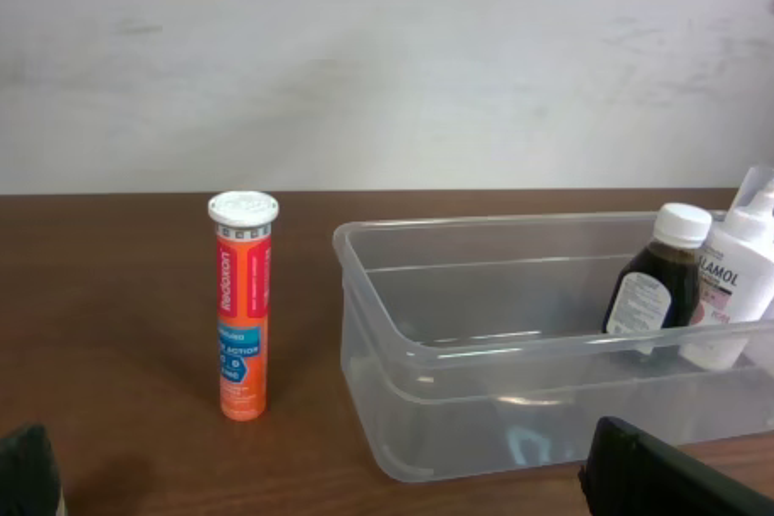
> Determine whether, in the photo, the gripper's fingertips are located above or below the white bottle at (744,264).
below
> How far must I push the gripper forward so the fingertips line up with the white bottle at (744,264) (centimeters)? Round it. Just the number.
25
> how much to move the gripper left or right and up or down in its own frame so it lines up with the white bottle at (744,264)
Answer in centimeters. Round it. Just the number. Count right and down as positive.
28, 9
